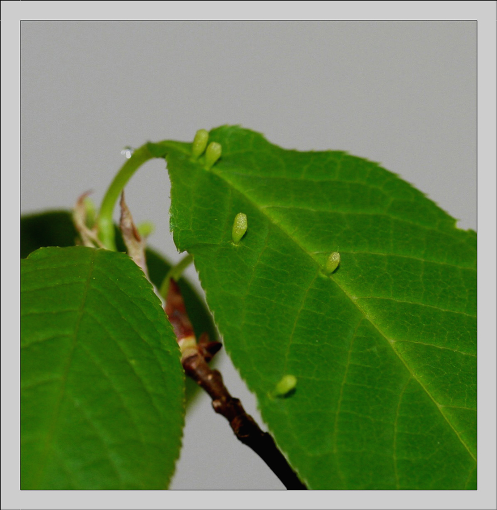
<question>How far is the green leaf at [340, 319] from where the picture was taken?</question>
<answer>90 mm.</answer>
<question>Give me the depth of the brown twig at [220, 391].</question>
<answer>96 mm.</answer>
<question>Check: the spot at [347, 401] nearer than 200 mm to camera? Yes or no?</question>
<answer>Yes.</answer>
